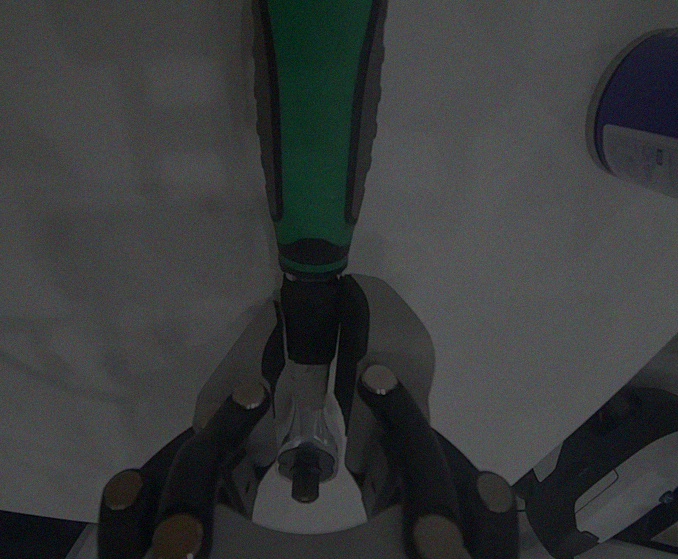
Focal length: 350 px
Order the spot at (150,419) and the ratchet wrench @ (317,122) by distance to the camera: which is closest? ratchet wrench @ (317,122)
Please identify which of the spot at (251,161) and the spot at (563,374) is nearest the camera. spot at (251,161)
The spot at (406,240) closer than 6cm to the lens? No
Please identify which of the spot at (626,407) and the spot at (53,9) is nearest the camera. spot at (53,9)
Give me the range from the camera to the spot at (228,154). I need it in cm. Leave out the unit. 10.2
